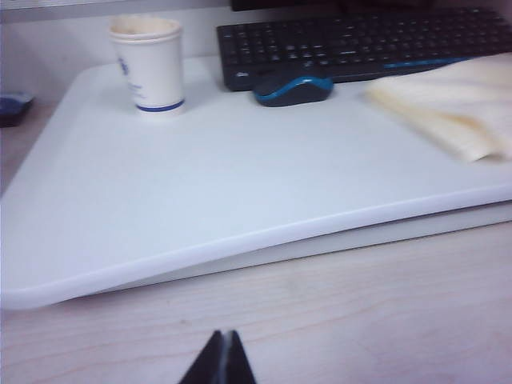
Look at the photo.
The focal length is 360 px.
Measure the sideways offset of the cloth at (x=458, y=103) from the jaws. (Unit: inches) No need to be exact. right: 8
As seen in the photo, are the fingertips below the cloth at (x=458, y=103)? yes
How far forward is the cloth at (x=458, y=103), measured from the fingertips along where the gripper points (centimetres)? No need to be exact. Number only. 31
